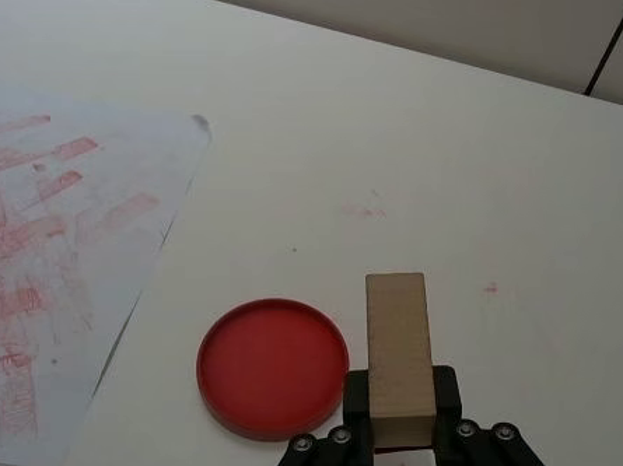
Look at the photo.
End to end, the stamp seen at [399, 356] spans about 53 mm.
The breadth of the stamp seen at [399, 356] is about 19 mm.
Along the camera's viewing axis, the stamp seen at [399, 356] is 163 mm out.
